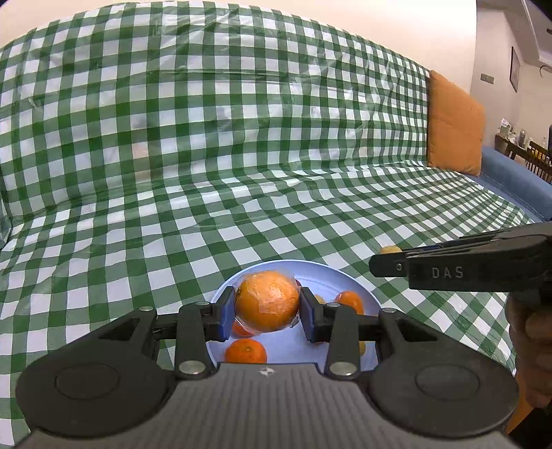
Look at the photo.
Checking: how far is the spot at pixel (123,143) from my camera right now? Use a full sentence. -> Along the camera's viewing axis, the spot at pixel (123,143) is 42.6 centimeters out.
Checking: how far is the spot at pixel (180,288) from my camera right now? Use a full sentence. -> Along the camera's viewing axis, the spot at pixel (180,288) is 29.9 centimeters out.
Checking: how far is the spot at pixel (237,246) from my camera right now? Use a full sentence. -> Along the camera's viewing axis, the spot at pixel (237,246) is 37.5 centimeters out.
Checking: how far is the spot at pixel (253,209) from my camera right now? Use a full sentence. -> Along the camera's viewing axis, the spot at pixel (253,209) is 45.9 centimeters out.
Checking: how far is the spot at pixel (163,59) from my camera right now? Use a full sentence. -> Along the camera's viewing axis, the spot at pixel (163,59) is 39.2 centimeters out.
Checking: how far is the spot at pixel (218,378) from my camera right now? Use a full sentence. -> Along the camera's viewing axis, the spot at pixel (218,378) is 5.6 centimeters out.
